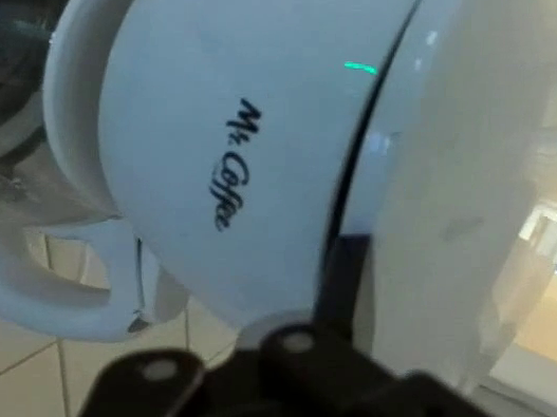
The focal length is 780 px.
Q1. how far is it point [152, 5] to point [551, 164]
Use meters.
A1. 0.124 meters

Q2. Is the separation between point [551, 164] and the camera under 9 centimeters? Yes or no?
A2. No

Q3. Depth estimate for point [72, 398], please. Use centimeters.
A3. 57.3 centimeters

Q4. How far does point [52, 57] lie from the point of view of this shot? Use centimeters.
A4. 23.0 centimeters

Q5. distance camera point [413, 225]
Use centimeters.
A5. 16.9 centimeters

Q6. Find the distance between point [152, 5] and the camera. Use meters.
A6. 0.204 meters

